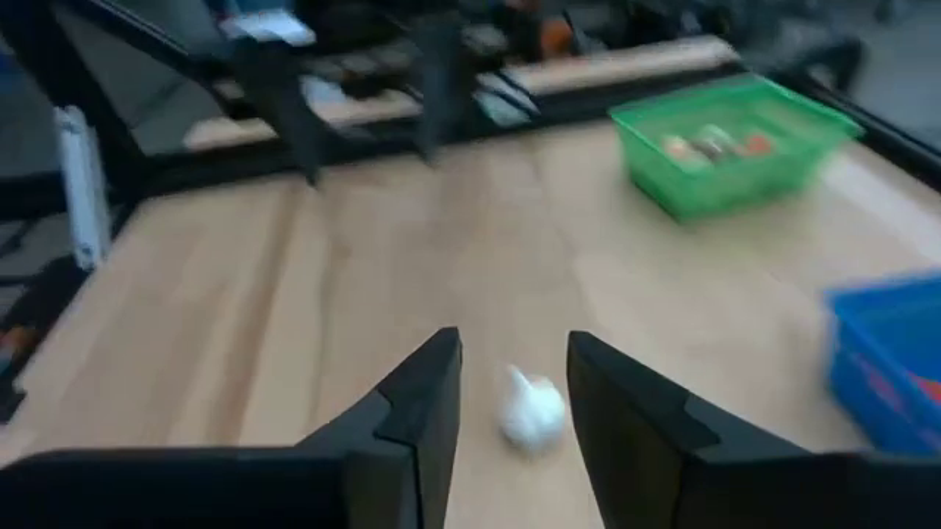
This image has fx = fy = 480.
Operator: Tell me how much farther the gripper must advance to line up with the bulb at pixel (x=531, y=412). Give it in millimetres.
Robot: 115 millimetres
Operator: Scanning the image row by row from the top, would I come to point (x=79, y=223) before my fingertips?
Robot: yes
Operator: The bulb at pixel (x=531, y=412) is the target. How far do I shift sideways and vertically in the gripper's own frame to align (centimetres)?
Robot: right by 2.1 centimetres, down by 10.6 centimetres
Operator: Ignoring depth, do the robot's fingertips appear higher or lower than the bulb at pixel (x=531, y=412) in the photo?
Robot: higher
